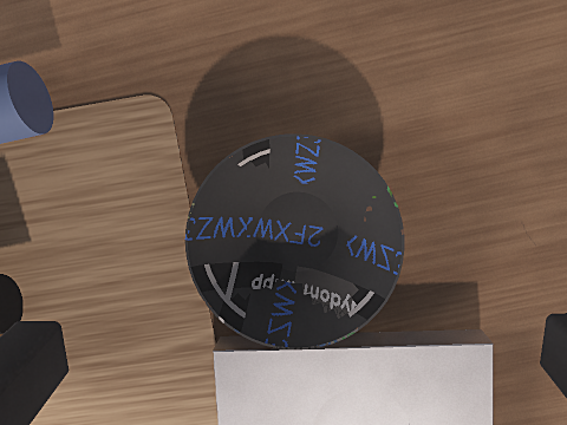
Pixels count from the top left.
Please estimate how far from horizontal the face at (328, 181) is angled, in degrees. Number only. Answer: 47
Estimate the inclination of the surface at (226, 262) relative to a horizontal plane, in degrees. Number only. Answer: 49
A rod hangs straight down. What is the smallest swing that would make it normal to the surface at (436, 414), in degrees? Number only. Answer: 0
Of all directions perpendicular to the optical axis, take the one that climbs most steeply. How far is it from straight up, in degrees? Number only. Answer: 81
